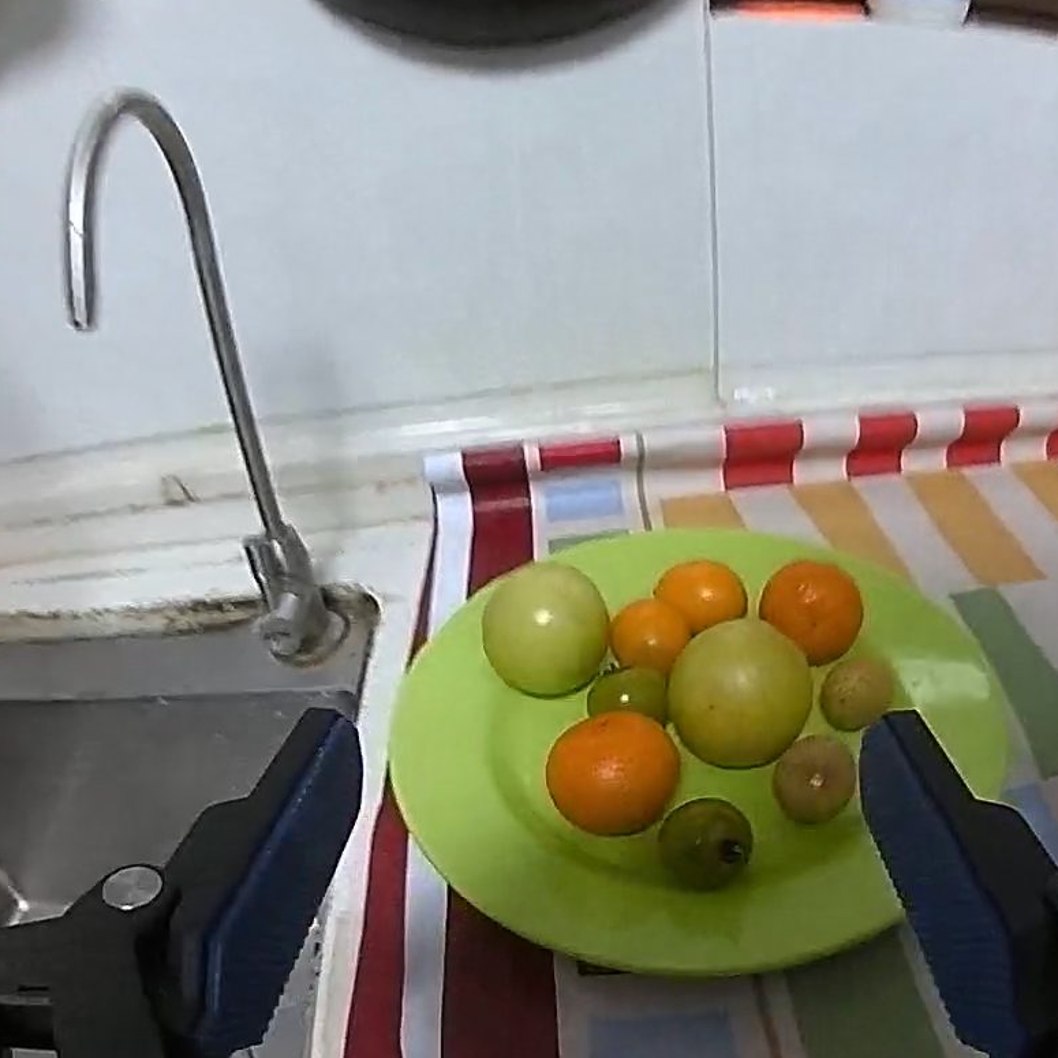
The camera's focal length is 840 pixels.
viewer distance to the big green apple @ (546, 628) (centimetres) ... 30.0
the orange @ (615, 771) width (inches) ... 1.6
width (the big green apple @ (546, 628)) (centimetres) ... 4.7
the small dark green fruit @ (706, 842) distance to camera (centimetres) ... 22.6
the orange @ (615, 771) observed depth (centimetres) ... 24.6
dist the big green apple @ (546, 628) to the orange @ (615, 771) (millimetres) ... 70
